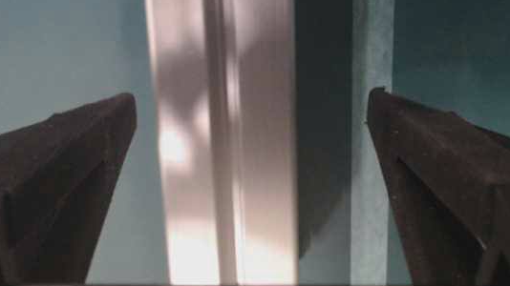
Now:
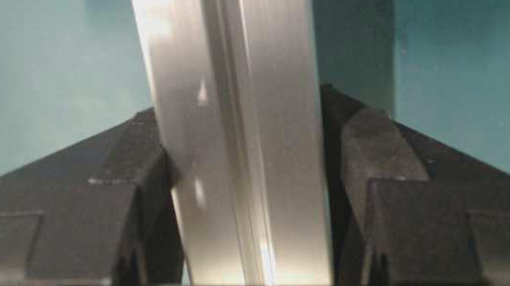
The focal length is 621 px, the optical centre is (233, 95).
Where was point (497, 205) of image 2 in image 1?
on the gripper
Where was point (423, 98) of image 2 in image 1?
out of view
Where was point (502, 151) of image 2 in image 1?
out of view
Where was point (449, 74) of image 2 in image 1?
out of view
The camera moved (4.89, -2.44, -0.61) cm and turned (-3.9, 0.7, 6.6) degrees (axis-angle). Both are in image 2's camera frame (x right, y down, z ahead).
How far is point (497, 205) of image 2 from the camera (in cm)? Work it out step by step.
In image 1: it moves with the camera, so can't triangulate
Depth ~ 8.2 cm
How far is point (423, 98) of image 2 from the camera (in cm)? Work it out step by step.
In image 1: out of view, so can't triangulate
Depth ~ 18.1 cm
